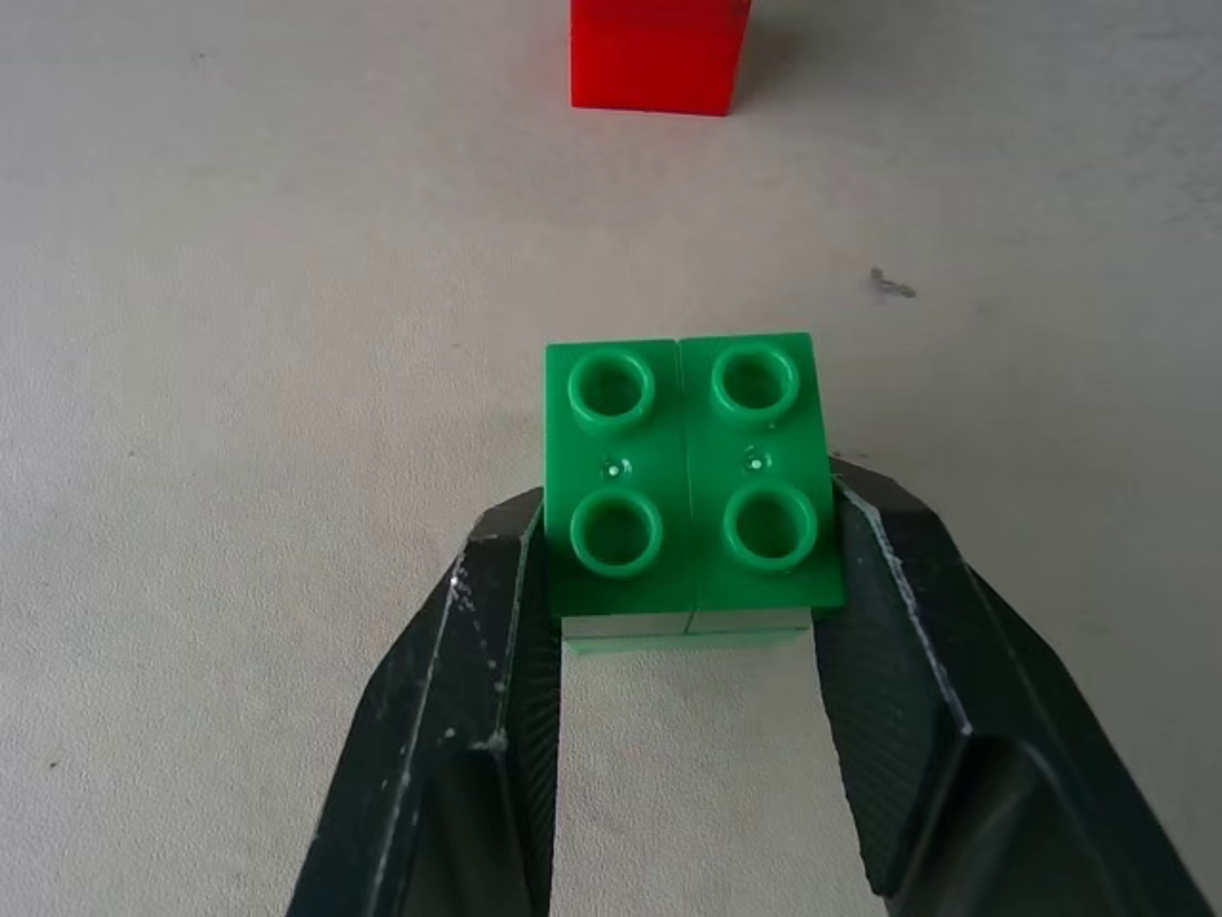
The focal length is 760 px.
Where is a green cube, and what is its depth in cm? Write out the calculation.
Location: (617, 520)
Edge pixels: (544, 493), (686, 484)
Span in pixels = √((686 - 544)² + (493 - 484)²) = 142 px
Actual span ≈ 1.7 cm
Depth = focal length × actual span / span in pixels = 760 × 1.7 / 142 = 9.1 cm
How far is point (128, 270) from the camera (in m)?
0.136
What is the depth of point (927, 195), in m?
0.143
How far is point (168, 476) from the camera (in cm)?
12.3
